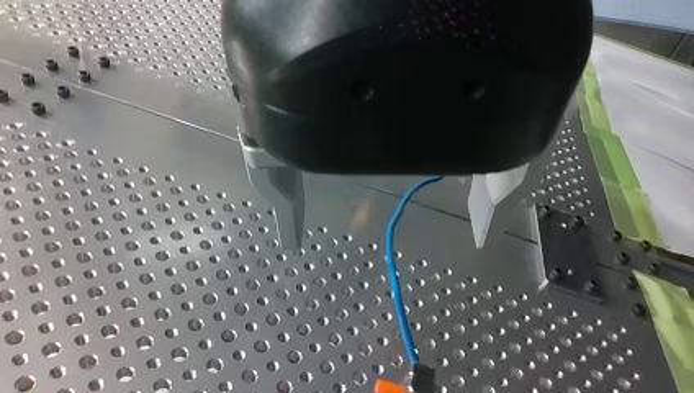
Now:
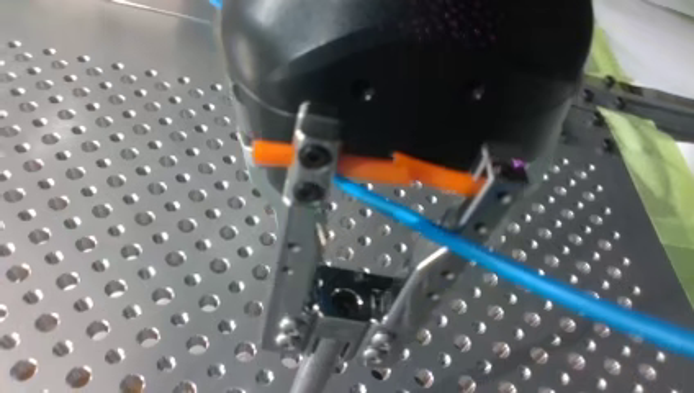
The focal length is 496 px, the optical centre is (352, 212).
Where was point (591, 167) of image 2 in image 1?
[623, 330]
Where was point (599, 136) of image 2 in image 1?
[633, 300]
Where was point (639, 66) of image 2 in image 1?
[676, 232]
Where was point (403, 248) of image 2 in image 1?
[442, 389]
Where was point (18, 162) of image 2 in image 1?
[136, 273]
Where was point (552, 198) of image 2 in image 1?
[584, 357]
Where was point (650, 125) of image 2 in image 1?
[682, 292]
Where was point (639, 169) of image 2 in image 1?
[669, 337]
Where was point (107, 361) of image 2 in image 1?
out of view
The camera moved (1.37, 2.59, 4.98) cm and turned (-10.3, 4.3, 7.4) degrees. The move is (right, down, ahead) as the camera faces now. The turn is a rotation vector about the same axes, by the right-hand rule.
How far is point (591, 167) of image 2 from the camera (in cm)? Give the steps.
Same point in image 1: (623, 330)
Lens distortion: small
With the camera's turn undone = (623, 330) rotated by (10.3, -4.3, -7.4) degrees = (578, 205)
Parallax in y = 205 − 167 = 38 px
Pixels from centre = 205 − 212 = -7 px
Depth = (focal length × move down − pixels from centre × move ahead) / parallax = (496 × 2.59 − (-7) × 4.98) / 38 = (1284.64 − (-34.86)) / 38 = 1319.5 / 38 = 34.7 cm
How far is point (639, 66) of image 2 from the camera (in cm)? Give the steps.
Same point in image 1: (676, 232)
Lens distortion: small
With the camera's turn undone = (676, 232) rotated by (10.3, -4.3, -7.4) degrees = (624, 105)
Parallax in y = 105 − 66 = 39 px
Pixels from centre = 105 − 212 = -107 px
Depth = (focal length × move down − pixels from centre × move ahead) / parallax = (496 × 2.59 − (-107) × 4.98) / 39 = (1284.64 − (-532.86)) / 39 = 1817.5 / 39 = 46.6 cm
